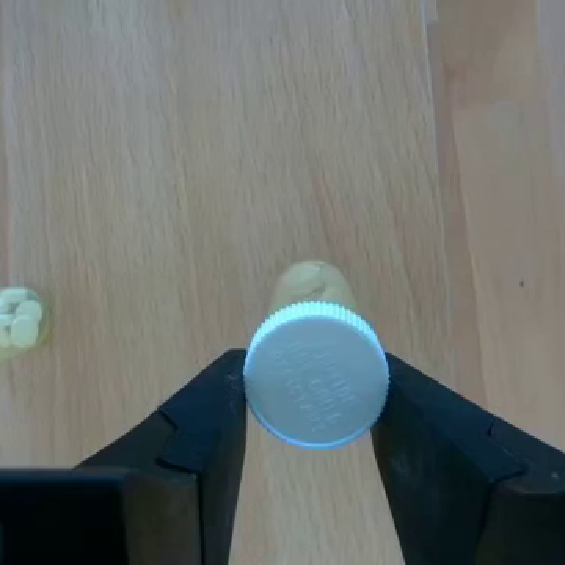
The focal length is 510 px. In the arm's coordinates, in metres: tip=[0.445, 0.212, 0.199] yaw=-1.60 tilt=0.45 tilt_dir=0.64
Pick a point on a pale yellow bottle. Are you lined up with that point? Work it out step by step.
Pale yellow bottle: pixel (314, 366)
Where the gripper would land: (313, 376)
Error right in the picture ≈ 0.005 m
Error up in the picture ≈ 0.006 m
Picture right, in the arm's axes = (cos(yaw), sin(yaw)) = (cos(-1.60), sin(-1.60)) = (-0.029, -1.000)
Picture up, in the arm's axes = (-sin(yaw), cos(yaw)) = (1.000, -0.029)
Move = error right × picture right + error up × picture up = 0.005 × (-0.029, -1.000) + 0.006 × (1.000, -0.029) = (0.006, -0.005) m
Target = tip + move = (0.445, 0.212) + (0.006, -0.005) = (0.451, 0.207) m
Distance to move = √(0.006² + (-0.005)²) = 0.008 m
Lined up (within 0.02 m)? 0.008 < 0.02, so yes
